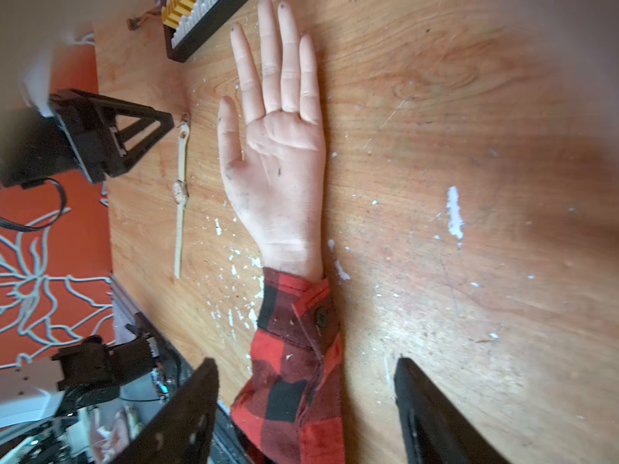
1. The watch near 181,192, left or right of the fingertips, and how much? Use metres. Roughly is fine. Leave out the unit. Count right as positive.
-0.18
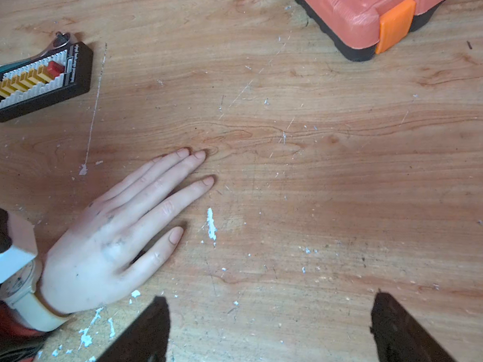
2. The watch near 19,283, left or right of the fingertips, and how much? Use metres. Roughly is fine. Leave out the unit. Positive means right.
-0.21
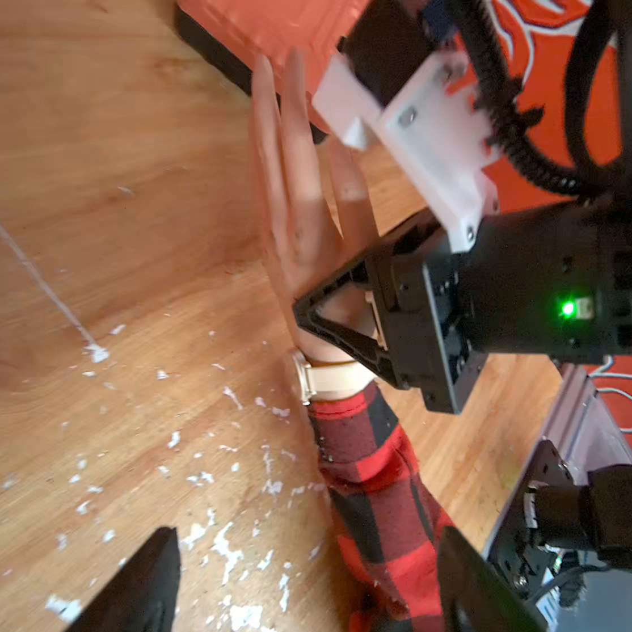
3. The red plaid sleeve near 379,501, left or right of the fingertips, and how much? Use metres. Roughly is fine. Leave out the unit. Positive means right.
+0.05
